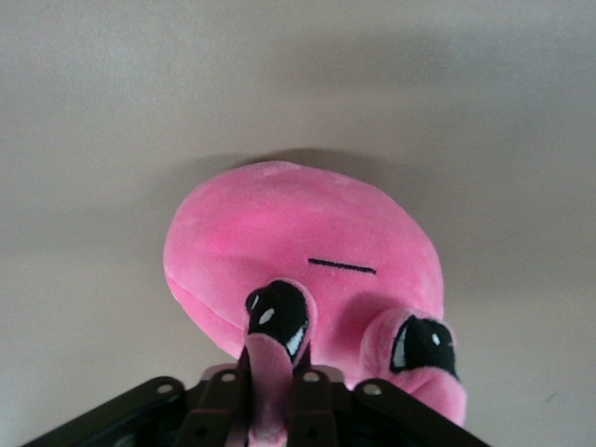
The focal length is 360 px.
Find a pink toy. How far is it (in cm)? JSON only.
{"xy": [289, 256], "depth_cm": 18.2}
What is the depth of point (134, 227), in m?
0.306
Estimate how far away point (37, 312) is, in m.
0.339
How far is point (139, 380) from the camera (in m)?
0.387
